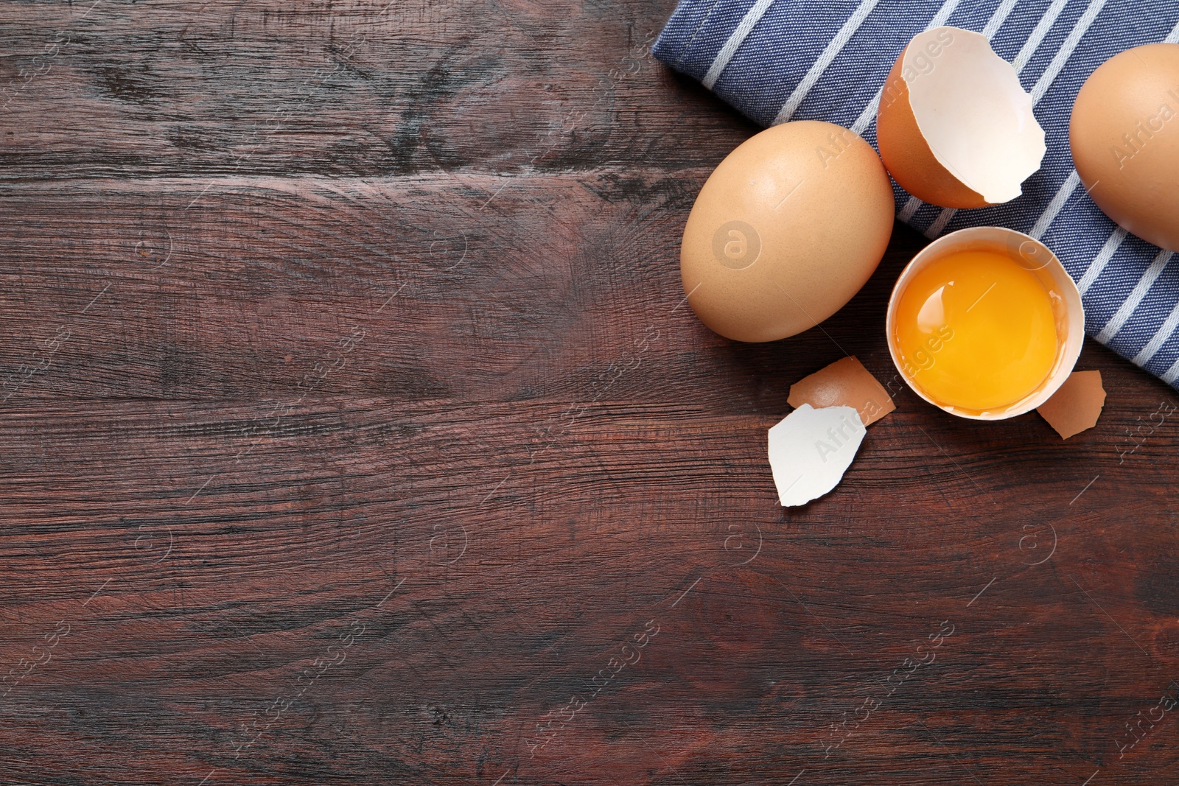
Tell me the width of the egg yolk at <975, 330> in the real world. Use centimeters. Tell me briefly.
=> Best guess: 4 cm.
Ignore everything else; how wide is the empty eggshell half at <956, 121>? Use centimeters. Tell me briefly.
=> Something like 4 cm.
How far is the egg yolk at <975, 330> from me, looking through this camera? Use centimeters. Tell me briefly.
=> It's 20 cm away.
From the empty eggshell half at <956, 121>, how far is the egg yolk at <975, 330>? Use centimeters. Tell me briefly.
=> ~5 cm
